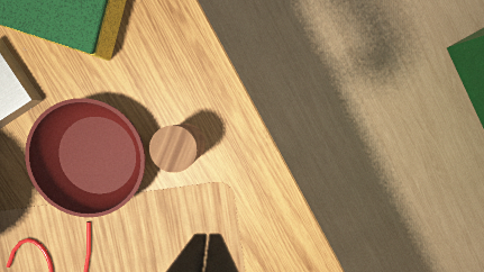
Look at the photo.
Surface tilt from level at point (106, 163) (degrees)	0
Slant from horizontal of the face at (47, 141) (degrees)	55
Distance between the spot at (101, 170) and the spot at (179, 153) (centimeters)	10.8
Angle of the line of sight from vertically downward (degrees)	4
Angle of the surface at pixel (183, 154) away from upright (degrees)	90
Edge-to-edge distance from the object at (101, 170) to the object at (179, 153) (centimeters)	1.4
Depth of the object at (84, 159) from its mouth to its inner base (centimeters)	2.4
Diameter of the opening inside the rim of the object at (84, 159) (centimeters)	10.6
